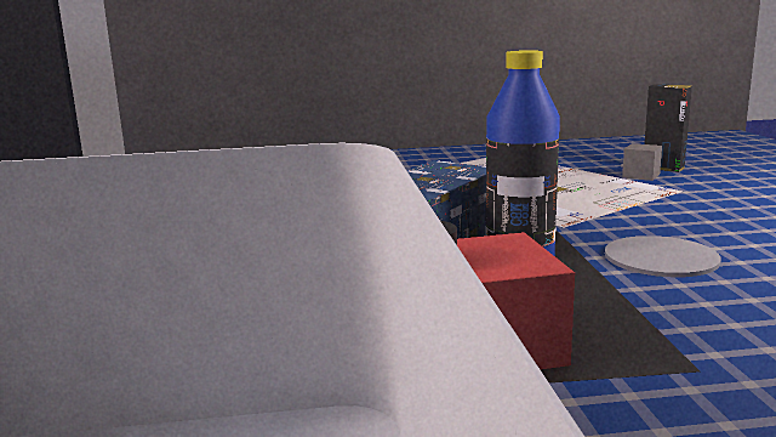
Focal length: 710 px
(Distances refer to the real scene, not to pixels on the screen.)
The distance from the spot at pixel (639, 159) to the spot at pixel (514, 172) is 35.9 cm.
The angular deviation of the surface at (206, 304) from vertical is 0 degrees.
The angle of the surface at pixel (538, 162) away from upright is 0 degrees.
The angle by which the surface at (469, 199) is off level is 90 degrees.
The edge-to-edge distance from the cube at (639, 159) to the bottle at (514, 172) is 29.3 cm.
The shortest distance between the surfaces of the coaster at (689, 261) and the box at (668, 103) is 29.0 cm.
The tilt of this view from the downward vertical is 73 degrees.
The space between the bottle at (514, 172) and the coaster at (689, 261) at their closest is 4.4 cm.
